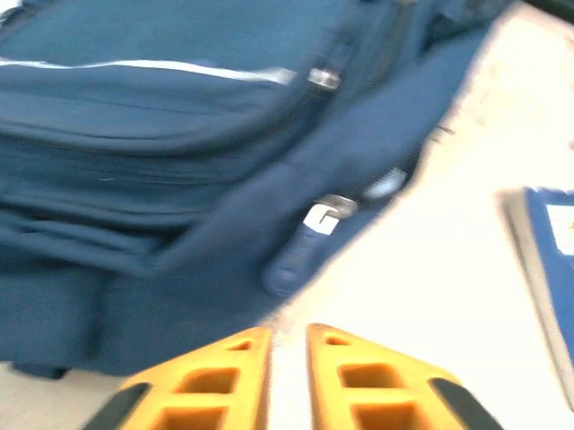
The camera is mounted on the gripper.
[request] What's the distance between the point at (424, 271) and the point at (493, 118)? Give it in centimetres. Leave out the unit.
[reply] 16.3
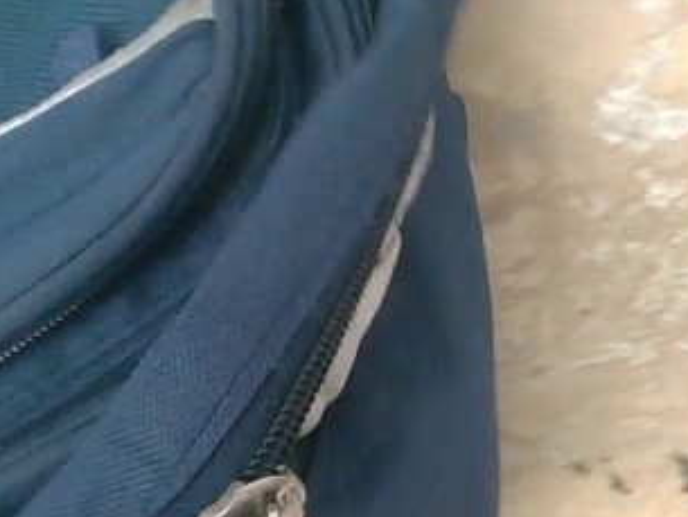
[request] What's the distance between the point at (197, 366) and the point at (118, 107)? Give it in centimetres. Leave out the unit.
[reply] 6.1
